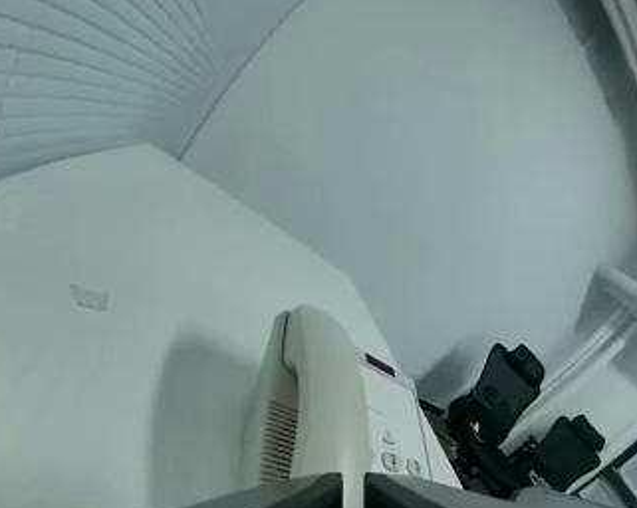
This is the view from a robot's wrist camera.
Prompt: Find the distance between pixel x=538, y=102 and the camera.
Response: 1.37 m from the camera.

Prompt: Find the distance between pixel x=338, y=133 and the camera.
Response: 1.30 m from the camera.

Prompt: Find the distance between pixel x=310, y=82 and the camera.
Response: 1.18 m from the camera.

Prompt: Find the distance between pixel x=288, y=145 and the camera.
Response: 1.28 m from the camera.

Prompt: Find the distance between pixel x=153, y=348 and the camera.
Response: 0.20 m from the camera.

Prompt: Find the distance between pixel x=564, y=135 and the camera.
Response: 1.45 m from the camera.

